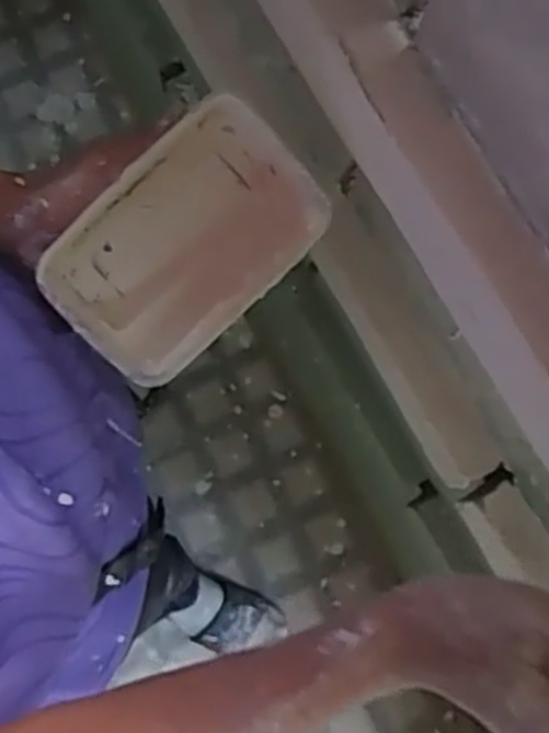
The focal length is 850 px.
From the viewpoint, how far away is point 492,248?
50.0 centimetres

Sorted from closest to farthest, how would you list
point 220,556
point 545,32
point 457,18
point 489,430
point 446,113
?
point 545,32 < point 457,18 < point 446,113 < point 489,430 < point 220,556

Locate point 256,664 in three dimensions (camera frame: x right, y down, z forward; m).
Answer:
(-0.009, 0.139, 0.413)

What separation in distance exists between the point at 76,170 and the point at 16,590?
0.796ft

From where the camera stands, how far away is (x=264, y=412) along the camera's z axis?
156.6 cm

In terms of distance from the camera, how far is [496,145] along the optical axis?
47.9 centimetres

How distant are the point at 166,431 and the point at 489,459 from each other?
2.873ft

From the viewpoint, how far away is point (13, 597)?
471 millimetres

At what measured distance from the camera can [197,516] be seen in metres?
1.51

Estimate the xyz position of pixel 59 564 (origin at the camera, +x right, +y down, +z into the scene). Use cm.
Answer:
(-11.8, 10.8, 47.3)

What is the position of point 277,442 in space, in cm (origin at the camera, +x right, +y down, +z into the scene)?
(0.5, 13.5, 156.1)

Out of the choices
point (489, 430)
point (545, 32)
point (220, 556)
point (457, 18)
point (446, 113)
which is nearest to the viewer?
point (545, 32)

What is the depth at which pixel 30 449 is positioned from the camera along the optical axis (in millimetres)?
471

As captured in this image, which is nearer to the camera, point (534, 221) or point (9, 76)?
point (534, 221)

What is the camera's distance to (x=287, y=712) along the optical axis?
0.40 meters

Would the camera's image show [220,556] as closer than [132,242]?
No

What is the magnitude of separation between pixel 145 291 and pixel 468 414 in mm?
329

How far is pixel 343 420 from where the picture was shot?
5.060 feet

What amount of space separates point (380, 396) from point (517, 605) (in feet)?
2.09

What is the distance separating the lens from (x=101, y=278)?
21.34 inches

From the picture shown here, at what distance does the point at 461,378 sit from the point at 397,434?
30.7 cm

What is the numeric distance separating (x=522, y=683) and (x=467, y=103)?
30.8 cm

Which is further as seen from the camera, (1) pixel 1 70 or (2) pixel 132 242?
(1) pixel 1 70
